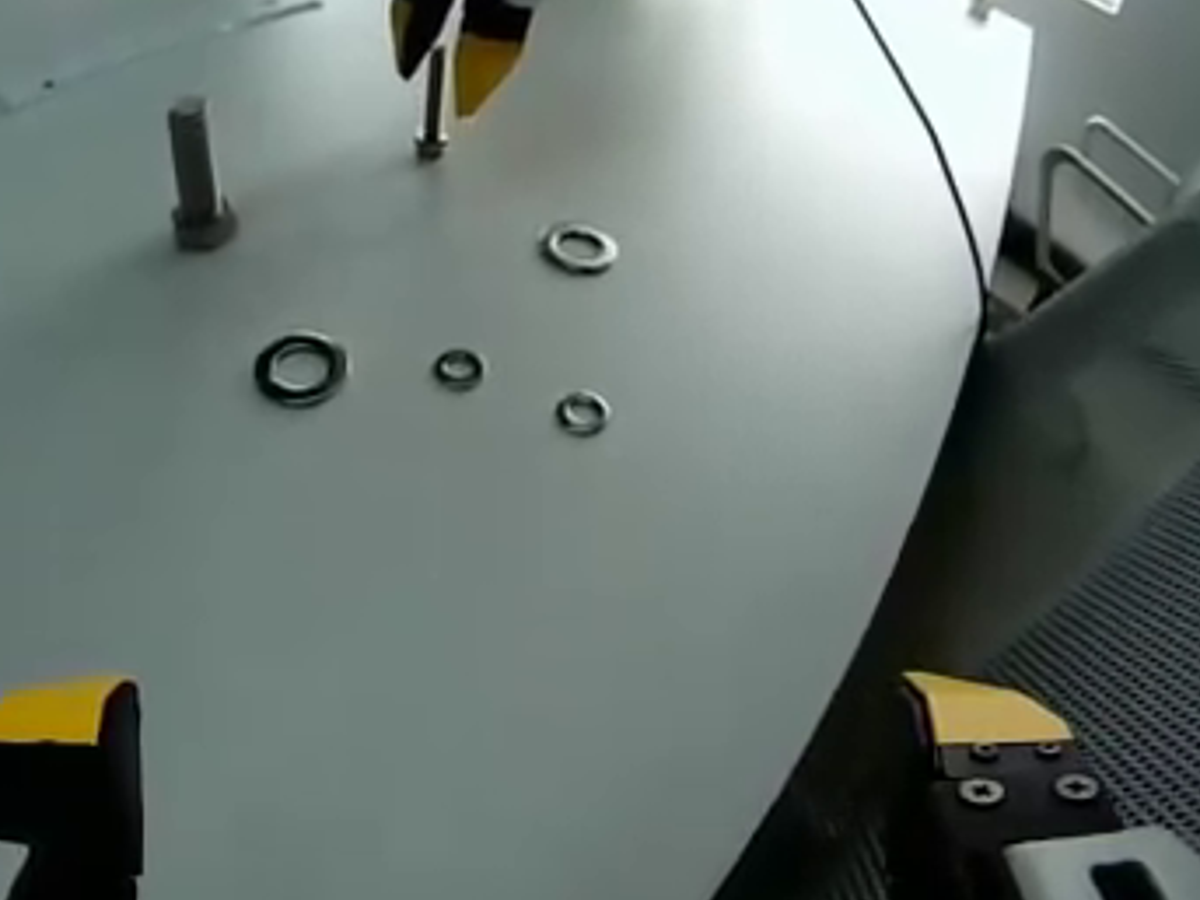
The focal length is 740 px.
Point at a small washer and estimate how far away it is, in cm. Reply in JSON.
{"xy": [330, 351], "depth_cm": 27.2}
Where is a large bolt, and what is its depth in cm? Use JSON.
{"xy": [208, 222], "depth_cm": 30.9}
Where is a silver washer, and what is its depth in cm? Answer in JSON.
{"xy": [579, 407], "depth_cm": 26.6}
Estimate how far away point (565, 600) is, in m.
0.209
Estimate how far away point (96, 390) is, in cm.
24.6
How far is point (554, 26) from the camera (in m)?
0.580
